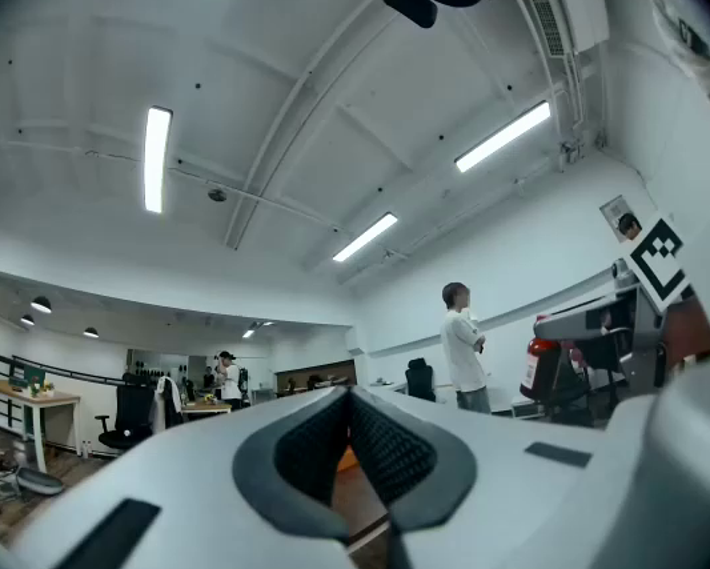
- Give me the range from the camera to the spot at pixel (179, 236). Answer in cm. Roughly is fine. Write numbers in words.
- Two hundred sixty-three centimetres
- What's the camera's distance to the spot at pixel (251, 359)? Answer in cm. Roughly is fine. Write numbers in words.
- Four hundred ninety-five centimetres
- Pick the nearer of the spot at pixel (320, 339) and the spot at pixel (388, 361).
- The spot at pixel (388, 361)
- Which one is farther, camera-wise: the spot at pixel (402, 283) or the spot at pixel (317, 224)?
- The spot at pixel (402, 283)
